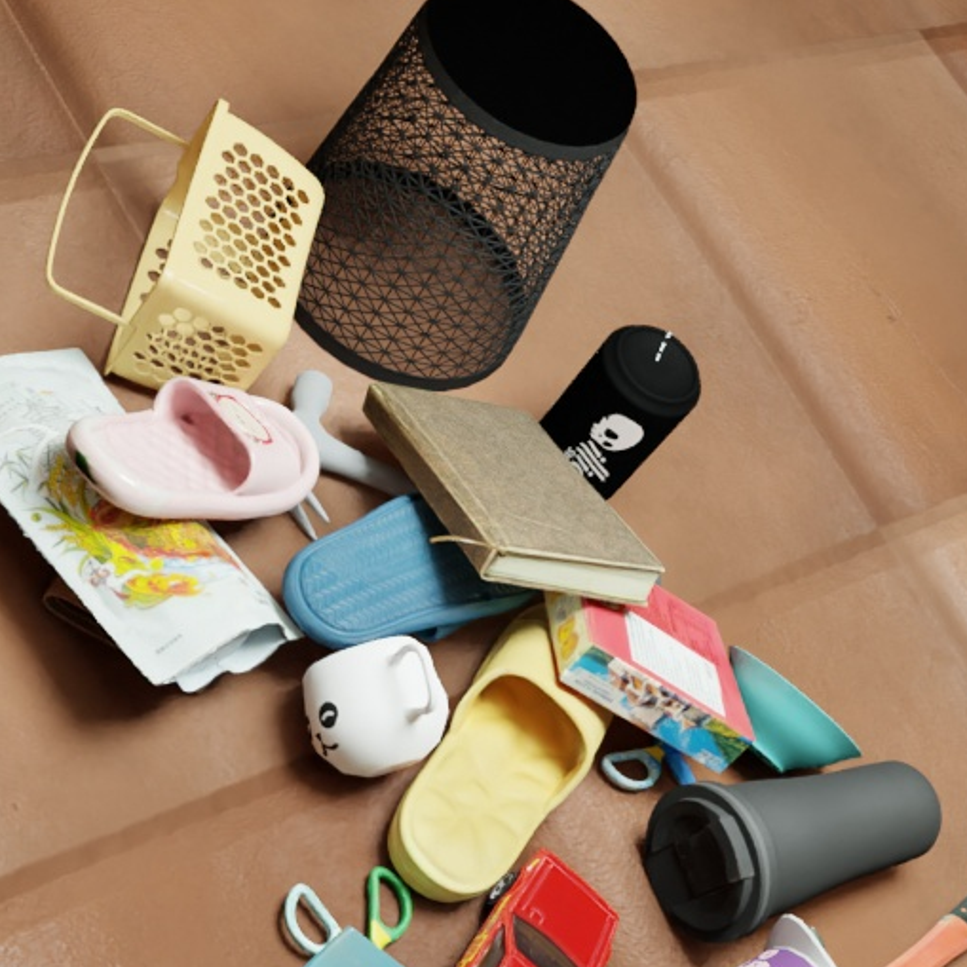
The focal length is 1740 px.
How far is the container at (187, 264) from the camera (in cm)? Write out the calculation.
Opposite edges: (224, 100), (226, 387)
Actual size parallel to the image plane ≈ 20.0 cm
Apparent size = √((226 - 224)² + (387 - 100)²) = 287 px
Depth = focal length × actual size / apparent size = 1740 × 20.0 / 287 = 121.3 cm
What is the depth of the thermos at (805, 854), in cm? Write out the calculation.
Opposite edges: (641, 862), (941, 826)
Actual size parallel to the image plane ≈ 20.8 cm
Apparent size = √((941 - 641)² + (862 - 826)²) = 302 px
Depth = focal length × actual size / apparent size = 1740 × 20.8 / 302 = 119.8 cm
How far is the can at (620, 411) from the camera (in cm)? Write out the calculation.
Opposite edges: (680, 339), (569, 459)
Actual size parallel to the image plane ≈ 12.1 cm
Apparent size = √((680 - 569)² + (459 - 339)²) = 163 px
Depth = focal length × actual size / apparent size = 1740 × 12.1 / 163 = 129.2 cm
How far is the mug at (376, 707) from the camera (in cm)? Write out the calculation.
Opposite edges: (303, 707), (450, 708)
Actual size parallel to the image plane ≈ 9.3 cm
Apparent size = √((450 - 303)² + (708 - 707)²) = 147 px
Depth = focal length × actual size / apparent size = 1740 × 9.3 / 147 = 110.1 cm
